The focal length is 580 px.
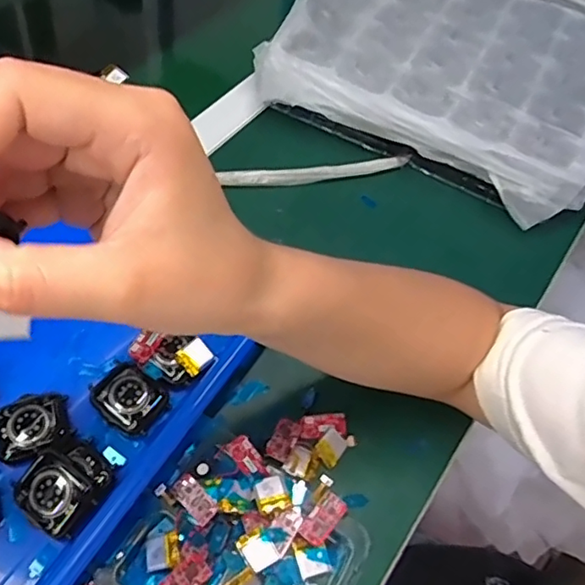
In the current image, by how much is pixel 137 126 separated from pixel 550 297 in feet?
2.226

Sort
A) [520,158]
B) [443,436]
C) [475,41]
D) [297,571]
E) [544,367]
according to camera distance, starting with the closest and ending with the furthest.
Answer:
[544,367]
[297,571]
[443,436]
[520,158]
[475,41]

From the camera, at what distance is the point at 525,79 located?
51.3 cm

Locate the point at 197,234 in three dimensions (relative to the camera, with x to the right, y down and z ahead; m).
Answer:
(-0.029, -0.018, 0.175)

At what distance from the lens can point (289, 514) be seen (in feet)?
1.101

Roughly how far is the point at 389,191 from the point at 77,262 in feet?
1.252

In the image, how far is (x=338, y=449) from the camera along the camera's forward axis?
37.1 centimetres

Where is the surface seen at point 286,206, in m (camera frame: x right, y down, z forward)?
(-0.006, -0.071, 0.482)

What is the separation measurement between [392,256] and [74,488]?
0.307 meters

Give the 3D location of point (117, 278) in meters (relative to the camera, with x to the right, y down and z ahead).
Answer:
(-0.050, -0.004, 0.160)

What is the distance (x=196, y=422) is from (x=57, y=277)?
0.223 metres

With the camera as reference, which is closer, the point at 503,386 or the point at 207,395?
the point at 503,386

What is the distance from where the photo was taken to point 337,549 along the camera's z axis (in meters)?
0.336

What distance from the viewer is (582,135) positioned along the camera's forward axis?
49.0 centimetres

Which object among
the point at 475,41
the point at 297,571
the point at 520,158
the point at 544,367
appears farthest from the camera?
the point at 475,41

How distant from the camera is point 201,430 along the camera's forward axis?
35.5 cm

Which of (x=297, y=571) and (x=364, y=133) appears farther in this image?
(x=364, y=133)

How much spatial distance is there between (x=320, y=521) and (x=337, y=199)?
0.256 metres

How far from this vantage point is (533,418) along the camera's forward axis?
30.6cm

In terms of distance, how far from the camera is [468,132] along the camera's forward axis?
1.559 ft

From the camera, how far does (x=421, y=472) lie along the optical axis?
36.8cm

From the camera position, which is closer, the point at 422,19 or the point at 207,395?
the point at 207,395

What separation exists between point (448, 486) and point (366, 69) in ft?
1.608
